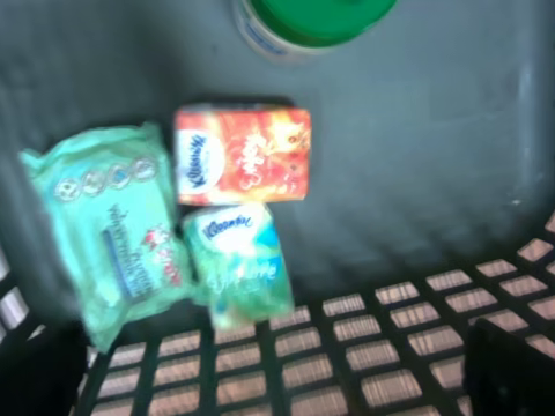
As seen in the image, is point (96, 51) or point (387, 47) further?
point (387, 47)

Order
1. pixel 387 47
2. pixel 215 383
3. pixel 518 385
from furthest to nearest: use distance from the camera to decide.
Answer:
pixel 387 47 → pixel 215 383 → pixel 518 385

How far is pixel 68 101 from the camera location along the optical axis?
21.6 cm

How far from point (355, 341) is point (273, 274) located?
0.062 metres

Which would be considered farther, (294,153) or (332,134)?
(332,134)

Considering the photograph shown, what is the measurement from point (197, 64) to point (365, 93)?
107 mm

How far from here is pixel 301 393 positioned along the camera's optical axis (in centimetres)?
19.2

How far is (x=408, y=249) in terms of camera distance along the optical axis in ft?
0.897

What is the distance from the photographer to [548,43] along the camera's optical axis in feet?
0.794

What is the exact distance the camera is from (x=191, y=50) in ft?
0.721

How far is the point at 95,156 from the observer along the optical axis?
0.689 feet

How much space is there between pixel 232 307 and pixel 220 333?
0.026 metres

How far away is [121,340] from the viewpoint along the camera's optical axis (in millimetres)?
246

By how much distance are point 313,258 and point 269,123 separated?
102 millimetres

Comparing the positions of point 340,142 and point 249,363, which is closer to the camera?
point 249,363

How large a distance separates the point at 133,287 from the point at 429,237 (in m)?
0.203

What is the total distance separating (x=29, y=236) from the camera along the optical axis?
22.8 cm

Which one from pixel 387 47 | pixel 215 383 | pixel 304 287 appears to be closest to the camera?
pixel 215 383

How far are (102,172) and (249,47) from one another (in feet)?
0.373

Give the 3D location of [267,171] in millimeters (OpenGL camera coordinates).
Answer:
(-6, 21, -219)

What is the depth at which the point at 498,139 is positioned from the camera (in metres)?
0.265

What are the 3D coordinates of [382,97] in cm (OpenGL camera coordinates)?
(6.7, 7.1, -24.5)

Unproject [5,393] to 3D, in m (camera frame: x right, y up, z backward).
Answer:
(-0.049, -0.034, -0.065)
